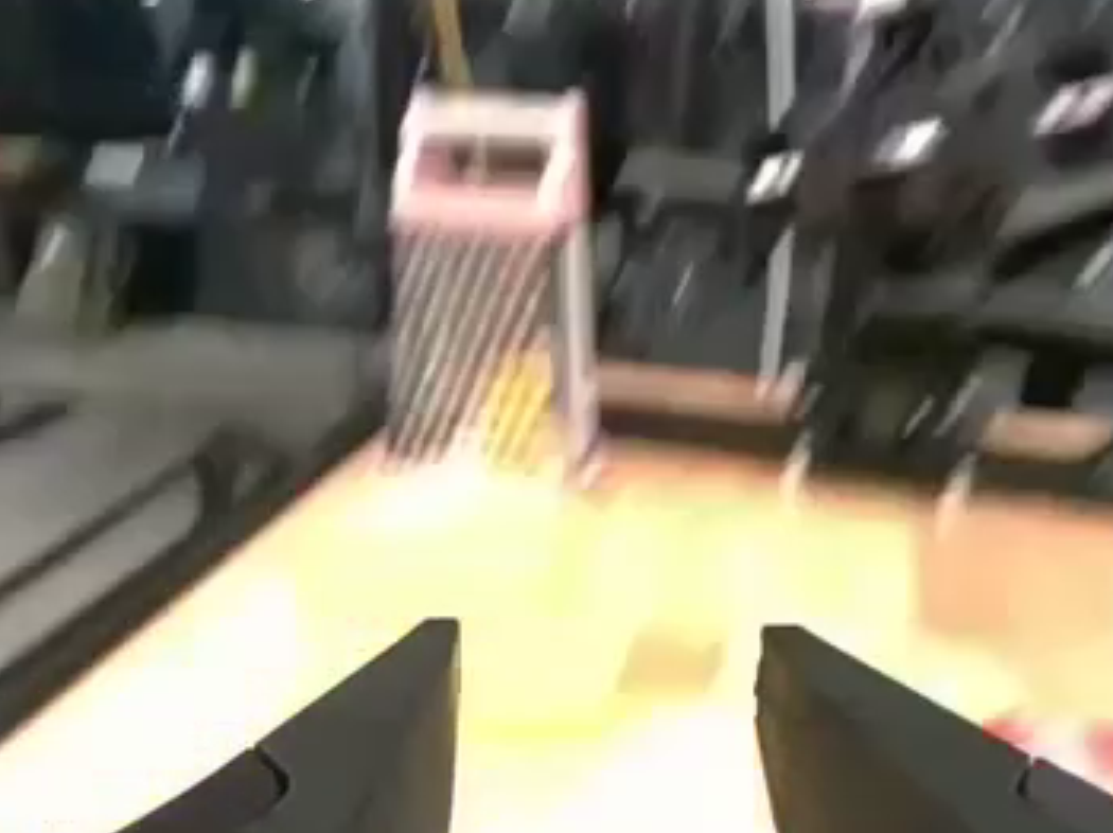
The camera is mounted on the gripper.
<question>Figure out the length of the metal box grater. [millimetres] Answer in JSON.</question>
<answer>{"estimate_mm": 233}</answer>
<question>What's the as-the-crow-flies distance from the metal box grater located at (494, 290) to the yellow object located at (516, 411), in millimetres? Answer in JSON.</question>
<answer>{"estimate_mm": 78}</answer>
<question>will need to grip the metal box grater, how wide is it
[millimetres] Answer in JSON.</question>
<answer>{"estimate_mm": 126}</answer>
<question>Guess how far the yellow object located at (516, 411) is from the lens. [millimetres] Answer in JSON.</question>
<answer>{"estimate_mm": 665}</answer>
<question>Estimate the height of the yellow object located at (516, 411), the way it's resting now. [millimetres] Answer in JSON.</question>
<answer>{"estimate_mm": 83}</answer>
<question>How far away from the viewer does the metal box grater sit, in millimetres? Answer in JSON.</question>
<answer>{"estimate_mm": 641}</answer>
